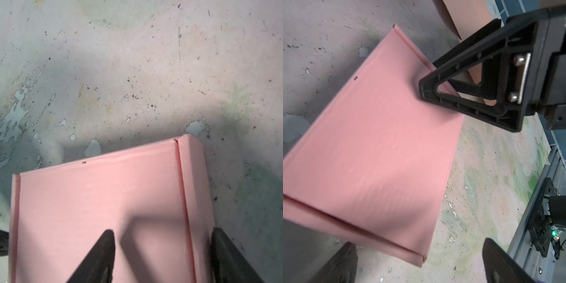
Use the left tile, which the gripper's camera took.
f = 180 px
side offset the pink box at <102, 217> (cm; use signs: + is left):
+3
